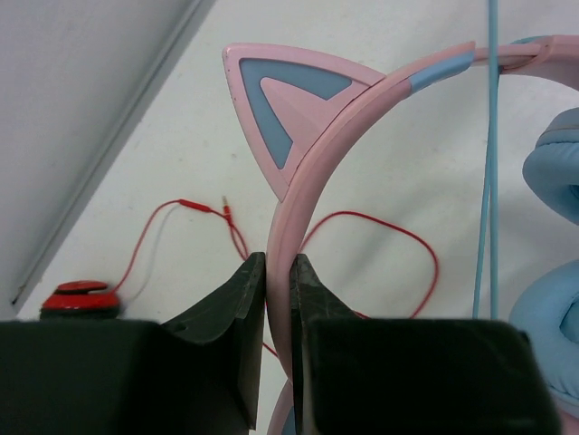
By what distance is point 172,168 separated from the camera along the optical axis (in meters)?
0.46

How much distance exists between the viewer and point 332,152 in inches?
4.82

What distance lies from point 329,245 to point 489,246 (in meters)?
0.15

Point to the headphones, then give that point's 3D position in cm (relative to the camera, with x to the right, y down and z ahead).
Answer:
[298,136], at (0.2, -3.0, 12.5)

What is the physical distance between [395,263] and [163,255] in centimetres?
29.5

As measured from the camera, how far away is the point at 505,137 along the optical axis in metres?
0.31

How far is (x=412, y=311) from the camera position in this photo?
333 mm

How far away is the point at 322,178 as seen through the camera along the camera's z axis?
0.12 metres

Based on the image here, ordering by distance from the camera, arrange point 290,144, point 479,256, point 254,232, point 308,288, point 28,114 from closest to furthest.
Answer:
1. point 308,288
2. point 290,144
3. point 479,256
4. point 254,232
5. point 28,114

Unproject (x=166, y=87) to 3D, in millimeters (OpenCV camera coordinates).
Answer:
(-168, -181, 473)

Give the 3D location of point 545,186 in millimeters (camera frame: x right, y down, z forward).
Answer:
(108, -15, 150)

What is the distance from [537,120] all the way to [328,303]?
1.005ft

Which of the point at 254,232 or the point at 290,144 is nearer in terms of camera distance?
the point at 290,144

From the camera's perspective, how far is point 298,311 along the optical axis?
0.09 m

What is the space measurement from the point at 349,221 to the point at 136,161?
0.32 m

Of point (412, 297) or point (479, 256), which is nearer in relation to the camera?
point (479, 256)

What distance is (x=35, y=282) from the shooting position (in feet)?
1.94

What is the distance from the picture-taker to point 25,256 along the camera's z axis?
61.1 centimetres
